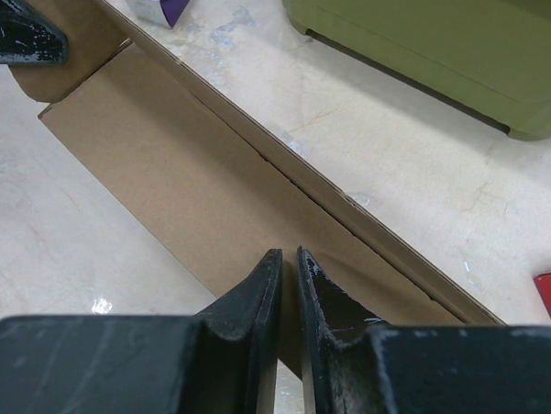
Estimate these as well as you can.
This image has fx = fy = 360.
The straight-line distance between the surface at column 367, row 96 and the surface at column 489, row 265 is 20 centimeters.
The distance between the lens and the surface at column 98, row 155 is 17 centimeters.
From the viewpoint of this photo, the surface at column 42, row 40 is 15 centimeters away.
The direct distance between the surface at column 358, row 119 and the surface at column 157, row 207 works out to 26 centimeters.
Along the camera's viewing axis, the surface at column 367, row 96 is 37 centimeters out.
